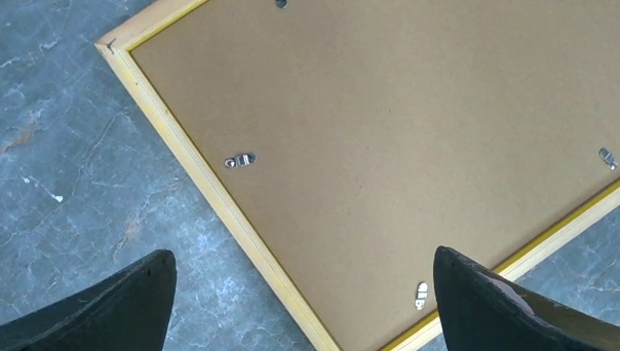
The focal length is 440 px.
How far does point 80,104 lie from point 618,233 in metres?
0.477

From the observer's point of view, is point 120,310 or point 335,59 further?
point 335,59

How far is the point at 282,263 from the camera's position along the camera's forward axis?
0.352 m

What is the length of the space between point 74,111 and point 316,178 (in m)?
0.183

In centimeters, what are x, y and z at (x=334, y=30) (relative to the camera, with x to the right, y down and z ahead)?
(1.8, -10.7, 33.7)

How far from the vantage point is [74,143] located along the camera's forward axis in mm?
321

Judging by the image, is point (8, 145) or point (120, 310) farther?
point (8, 145)

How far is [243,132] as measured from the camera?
33.5 centimetres

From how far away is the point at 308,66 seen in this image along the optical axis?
33.7cm

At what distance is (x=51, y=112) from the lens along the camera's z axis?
31.7 cm

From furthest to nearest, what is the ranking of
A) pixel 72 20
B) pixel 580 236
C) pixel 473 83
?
pixel 580 236
pixel 473 83
pixel 72 20

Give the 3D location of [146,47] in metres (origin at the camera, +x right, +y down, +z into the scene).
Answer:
(-0.115, -0.089, 0.315)

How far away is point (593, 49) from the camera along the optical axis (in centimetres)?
37.5

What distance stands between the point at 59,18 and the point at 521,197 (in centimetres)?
38.4

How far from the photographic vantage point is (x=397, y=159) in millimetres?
358

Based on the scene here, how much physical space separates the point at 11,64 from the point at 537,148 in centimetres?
40.8

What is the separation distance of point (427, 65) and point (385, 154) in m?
0.076

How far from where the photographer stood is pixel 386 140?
1.162 ft

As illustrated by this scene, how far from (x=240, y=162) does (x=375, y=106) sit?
0.113 meters

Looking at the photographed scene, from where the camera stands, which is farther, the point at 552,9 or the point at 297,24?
the point at 552,9

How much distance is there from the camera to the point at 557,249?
0.404 m

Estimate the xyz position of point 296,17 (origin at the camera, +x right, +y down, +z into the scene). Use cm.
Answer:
(-1.0, -11.5, 33.1)

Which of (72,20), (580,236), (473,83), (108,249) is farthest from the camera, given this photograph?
(580,236)
